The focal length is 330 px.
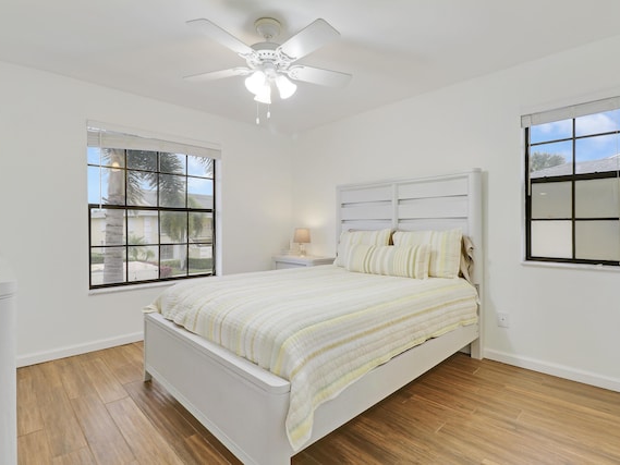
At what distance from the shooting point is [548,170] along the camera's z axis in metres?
2.69

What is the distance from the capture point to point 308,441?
1.42 m

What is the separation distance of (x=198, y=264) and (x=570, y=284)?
3.66 meters

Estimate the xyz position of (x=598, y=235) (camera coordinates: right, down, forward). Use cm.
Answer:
(215, 2, 245)

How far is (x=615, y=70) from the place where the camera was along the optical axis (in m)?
2.33

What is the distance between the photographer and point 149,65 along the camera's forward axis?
2774 millimetres

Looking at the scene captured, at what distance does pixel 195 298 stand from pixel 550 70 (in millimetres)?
3154

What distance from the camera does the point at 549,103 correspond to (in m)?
2.59

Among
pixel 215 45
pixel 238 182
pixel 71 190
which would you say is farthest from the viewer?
pixel 238 182

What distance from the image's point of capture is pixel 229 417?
1607mm

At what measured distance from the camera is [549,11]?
2.06 metres

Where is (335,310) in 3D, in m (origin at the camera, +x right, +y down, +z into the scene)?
(0.13, 0.41, 1.72)

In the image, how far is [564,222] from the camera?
2.60m

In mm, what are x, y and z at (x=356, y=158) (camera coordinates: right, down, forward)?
(564, -891, 3996)

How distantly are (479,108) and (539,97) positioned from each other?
1.50ft

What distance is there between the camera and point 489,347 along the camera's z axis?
9.57 ft

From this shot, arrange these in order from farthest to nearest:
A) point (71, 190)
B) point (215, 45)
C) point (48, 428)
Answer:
point (71, 190) > point (215, 45) > point (48, 428)

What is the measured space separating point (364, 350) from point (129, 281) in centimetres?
284

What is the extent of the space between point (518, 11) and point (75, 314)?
4173 mm

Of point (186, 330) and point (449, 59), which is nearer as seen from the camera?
point (186, 330)

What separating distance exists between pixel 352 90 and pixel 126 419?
10.5 feet

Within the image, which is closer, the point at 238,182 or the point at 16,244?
the point at 16,244

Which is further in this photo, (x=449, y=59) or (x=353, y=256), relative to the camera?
(x=353, y=256)
